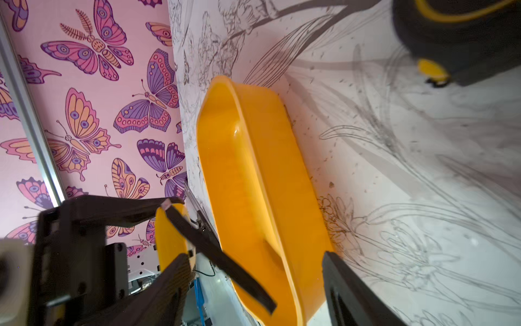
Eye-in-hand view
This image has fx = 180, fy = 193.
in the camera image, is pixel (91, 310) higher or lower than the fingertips In the camera image, pixel (91, 310) appears lower than the fingertips.
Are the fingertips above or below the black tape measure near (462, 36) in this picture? The fingertips appear below the black tape measure near (462, 36) in the picture.
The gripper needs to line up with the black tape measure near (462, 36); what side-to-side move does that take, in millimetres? 73 mm to the right, roughly.
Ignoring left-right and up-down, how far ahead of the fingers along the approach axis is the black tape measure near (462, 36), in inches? 0.6 in in the pointing direction.
